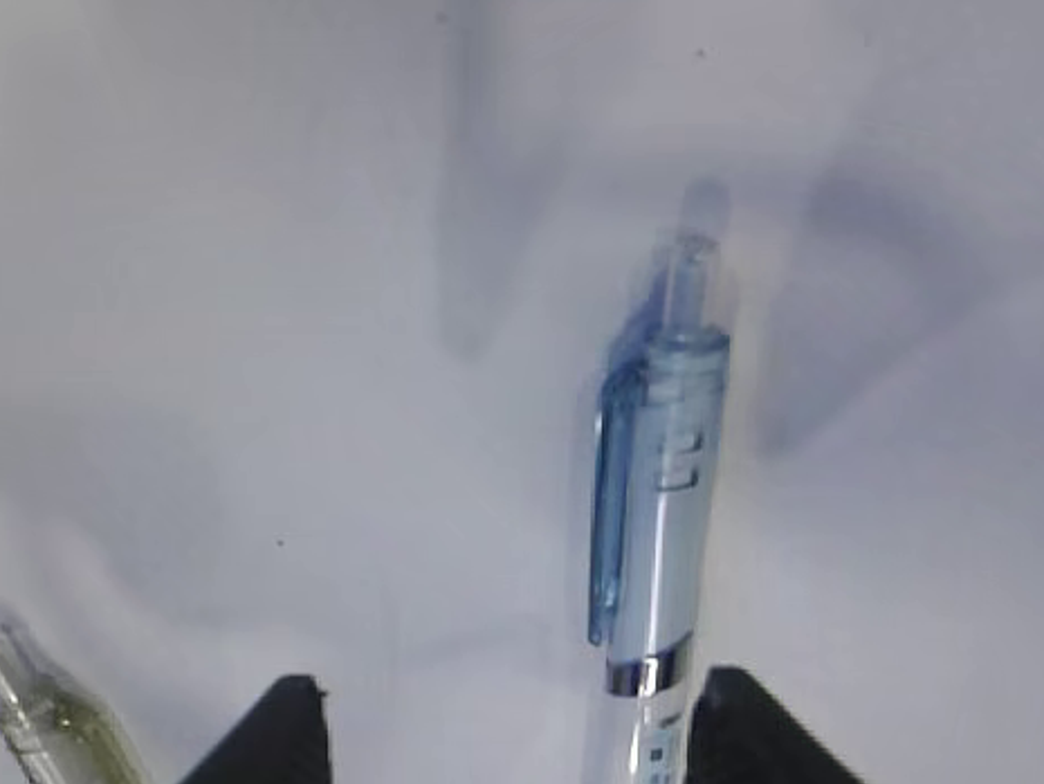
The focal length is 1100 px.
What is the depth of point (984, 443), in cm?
13.6
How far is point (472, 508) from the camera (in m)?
0.161
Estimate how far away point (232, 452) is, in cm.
16.9
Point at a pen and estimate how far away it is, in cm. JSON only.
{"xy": [663, 396], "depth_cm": 13.6}
